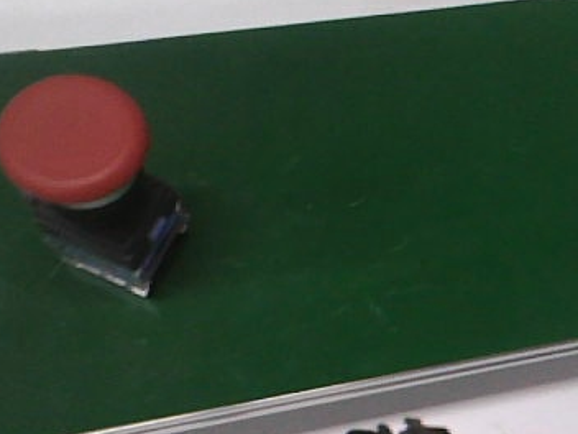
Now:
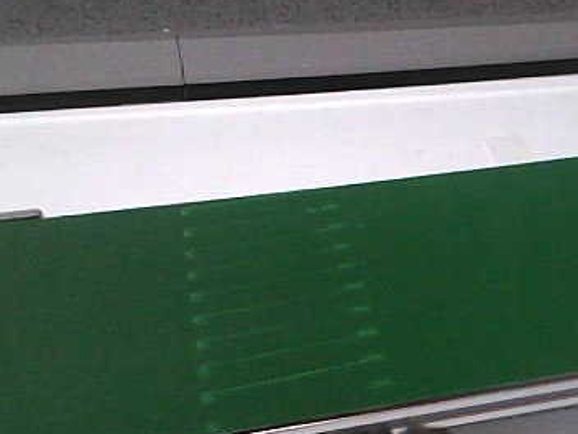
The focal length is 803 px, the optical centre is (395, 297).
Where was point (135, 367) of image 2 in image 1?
[95, 303]
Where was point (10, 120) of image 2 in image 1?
out of view
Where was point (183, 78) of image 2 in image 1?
out of view
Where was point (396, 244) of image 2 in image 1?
[423, 116]
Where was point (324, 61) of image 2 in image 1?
out of view
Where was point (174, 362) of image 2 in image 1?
[145, 296]
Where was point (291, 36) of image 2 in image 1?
out of view
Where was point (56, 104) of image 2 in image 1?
out of view
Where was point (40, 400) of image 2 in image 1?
out of view
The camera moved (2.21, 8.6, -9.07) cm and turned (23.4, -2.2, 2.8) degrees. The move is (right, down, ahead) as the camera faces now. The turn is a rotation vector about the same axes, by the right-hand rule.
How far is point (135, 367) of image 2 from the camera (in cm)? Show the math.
Same point in image 1: (95, 303)
Lens distortion: small
With the camera's turn undone = (95, 303) rotated by (-23.4, 2.2, -2.8) degrees = (112, 665)
Parallax in y = 665 - 367 = 298 px
Pixels from centre = 665 - 297 = 368 px
Depth = (focal length * move down - pixels from centre * move ahead) / parallax = (803 * 8.6 - 368 * (-9.07)) / 298 = (6905.8 - (-3337.76)) / 298 = 10243.56 / 298 = 34.4 cm
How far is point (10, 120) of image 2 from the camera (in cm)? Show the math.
Same point in image 1: out of view, so can't triangulate
Estimated depth ≈ 56.9 cm
